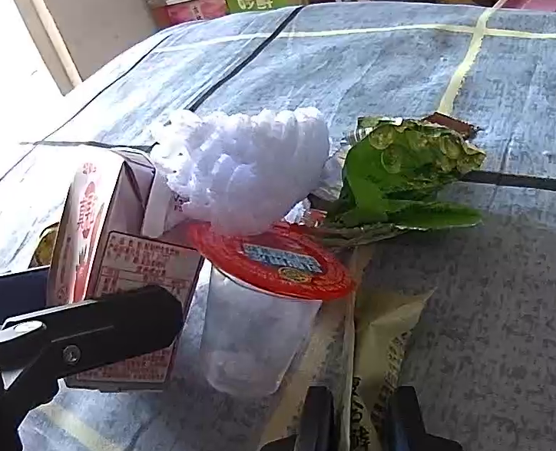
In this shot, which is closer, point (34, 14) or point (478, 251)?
point (478, 251)

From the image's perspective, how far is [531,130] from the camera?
0.621ft

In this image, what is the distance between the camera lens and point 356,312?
141 millimetres

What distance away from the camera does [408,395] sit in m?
0.10

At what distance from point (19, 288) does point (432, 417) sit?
15.2 cm

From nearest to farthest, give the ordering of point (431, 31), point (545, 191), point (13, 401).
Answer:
point (13, 401)
point (545, 191)
point (431, 31)

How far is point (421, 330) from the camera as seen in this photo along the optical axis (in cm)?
13.6

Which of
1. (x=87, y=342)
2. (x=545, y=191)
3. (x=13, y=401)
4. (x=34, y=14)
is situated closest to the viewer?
(x=13, y=401)

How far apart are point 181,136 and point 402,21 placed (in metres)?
0.26

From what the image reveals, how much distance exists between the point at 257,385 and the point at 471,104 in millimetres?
173

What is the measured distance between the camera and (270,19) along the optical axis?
1.313ft

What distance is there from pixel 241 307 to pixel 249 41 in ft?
0.93

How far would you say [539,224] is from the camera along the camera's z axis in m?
0.15

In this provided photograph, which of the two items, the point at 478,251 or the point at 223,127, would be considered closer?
the point at 223,127

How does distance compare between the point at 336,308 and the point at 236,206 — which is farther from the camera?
the point at 336,308

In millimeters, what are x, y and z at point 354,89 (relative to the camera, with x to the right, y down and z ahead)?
(42, -80, 265)

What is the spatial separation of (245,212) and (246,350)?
0.06 metres

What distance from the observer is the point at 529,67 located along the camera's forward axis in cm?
23.3

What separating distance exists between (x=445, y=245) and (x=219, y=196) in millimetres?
84

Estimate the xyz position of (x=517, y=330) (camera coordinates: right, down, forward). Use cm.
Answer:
(7.0, 3.0, 12.4)

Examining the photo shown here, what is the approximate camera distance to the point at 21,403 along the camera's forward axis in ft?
0.29

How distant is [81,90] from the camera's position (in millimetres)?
465

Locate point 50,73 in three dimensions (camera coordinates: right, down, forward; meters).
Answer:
(-0.699, -0.472, 1.267)
